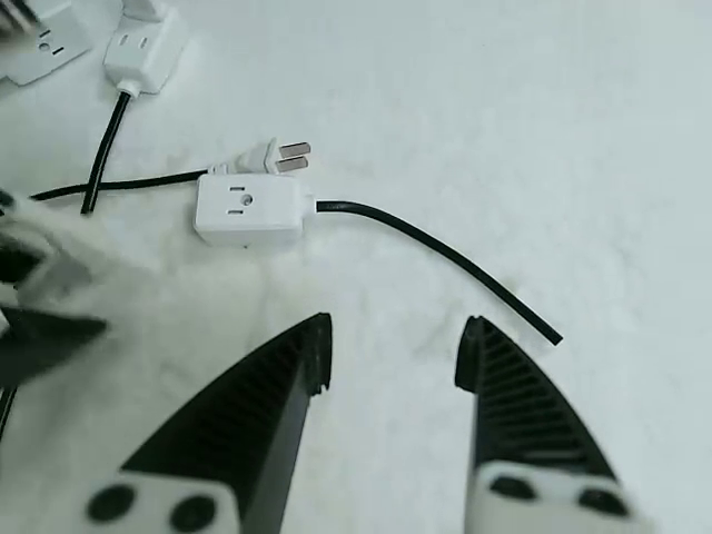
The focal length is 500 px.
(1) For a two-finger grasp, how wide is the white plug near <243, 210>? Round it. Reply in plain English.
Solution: Somewhere near 3 centimeters.
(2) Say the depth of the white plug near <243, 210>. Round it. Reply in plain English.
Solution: Approximately 23 centimeters.
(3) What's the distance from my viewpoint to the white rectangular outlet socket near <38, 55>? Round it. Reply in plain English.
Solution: Roughly 27 centimeters.
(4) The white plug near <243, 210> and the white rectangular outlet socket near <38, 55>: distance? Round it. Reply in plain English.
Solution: Estimated: 15 centimeters.
